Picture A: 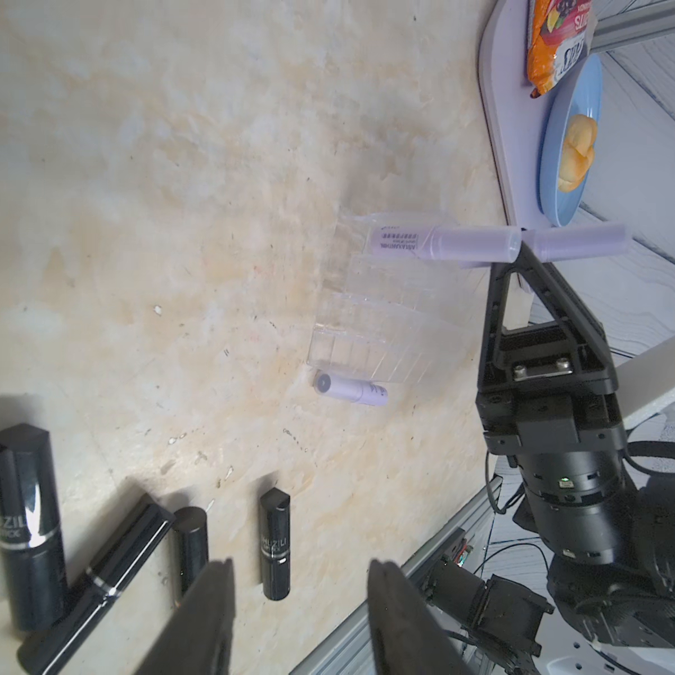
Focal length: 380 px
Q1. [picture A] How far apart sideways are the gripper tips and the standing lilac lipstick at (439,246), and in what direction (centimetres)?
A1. Right 7.9 cm

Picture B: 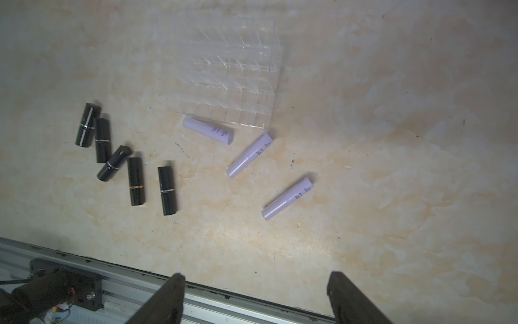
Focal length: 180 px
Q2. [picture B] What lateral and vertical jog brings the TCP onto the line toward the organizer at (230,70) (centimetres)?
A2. Left 4.2 cm / up 9.4 cm

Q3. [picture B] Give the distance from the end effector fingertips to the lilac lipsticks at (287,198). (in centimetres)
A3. About 16.3 cm

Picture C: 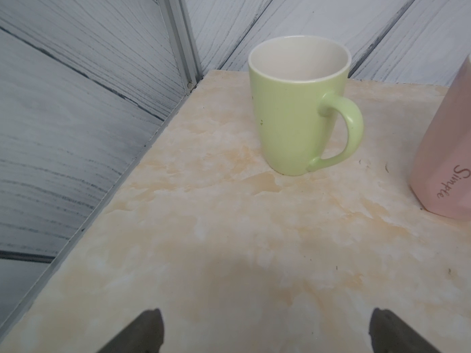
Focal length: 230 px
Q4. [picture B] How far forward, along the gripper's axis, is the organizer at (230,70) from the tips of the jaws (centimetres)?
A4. About 24.0 cm

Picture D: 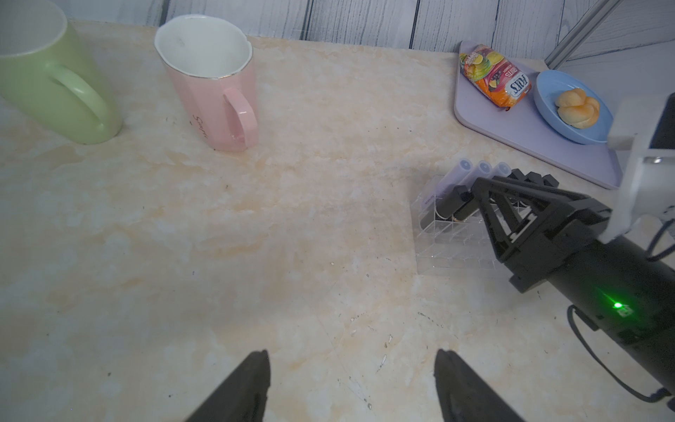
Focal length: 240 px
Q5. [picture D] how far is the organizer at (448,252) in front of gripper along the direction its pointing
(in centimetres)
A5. About 20.8 cm

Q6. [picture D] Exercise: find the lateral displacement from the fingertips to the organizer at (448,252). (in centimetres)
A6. Right 14.1 cm

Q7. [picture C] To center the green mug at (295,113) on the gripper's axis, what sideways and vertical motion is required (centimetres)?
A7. Right 2.8 cm / up 5.8 cm

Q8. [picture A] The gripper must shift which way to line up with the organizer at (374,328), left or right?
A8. Right

